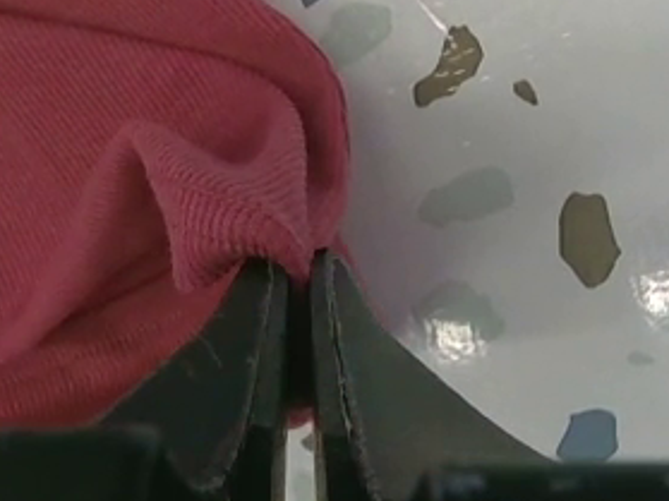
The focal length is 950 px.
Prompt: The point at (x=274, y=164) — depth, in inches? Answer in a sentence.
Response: The point at (x=274, y=164) is at a depth of 6.7 in.

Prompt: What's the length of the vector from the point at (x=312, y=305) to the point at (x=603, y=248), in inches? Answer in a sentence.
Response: The segment joining the point at (x=312, y=305) and the point at (x=603, y=248) has a length of 4.1 in.

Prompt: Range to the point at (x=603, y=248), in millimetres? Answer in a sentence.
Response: Along the camera's viewing axis, the point at (x=603, y=248) is 204 mm out.

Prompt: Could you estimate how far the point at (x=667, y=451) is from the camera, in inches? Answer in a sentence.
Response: Looking through the camera, the point at (x=667, y=451) is about 8.3 in away.

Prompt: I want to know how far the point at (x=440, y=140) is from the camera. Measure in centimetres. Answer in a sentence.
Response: Along the camera's viewing axis, the point at (x=440, y=140) is 20.7 cm out.

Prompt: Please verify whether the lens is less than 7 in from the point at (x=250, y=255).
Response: yes

